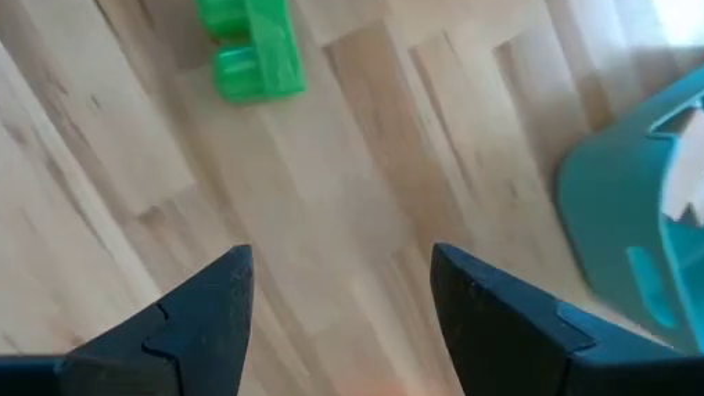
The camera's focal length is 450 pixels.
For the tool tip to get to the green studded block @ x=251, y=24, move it 1.3 in left, 2.1 in up and 4.4 in forward.
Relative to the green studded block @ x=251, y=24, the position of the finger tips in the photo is lower.
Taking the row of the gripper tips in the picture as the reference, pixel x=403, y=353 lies below it.
